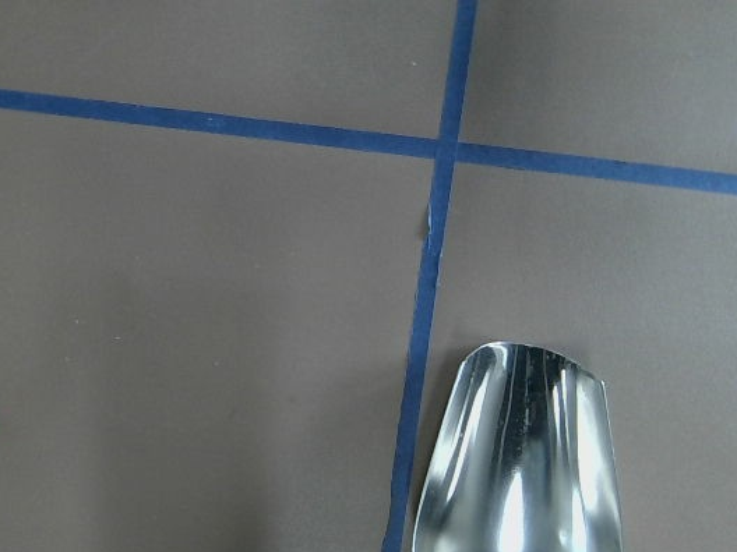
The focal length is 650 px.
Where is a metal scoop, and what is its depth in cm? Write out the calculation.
Position in the image: (517, 535)
Opposite edges: (420, 505), (617, 505)
Apparent span = 617 - 420 = 197 px
True span ≈ 9.4 cm
Distance = focal length * true span / apparent span = 650 * 9.4 / 197 = 31.0 cm
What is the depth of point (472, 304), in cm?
33.2
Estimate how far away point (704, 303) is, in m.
0.327
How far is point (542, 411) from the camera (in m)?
0.319
